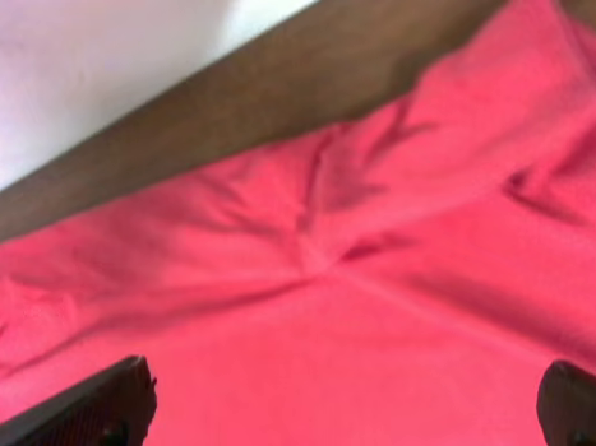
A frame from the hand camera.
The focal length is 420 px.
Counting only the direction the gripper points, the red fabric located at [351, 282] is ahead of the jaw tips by 141 mm.
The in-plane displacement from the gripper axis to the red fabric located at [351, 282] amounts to 2 mm to the right and 62 mm down.
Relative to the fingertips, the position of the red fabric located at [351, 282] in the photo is higher.
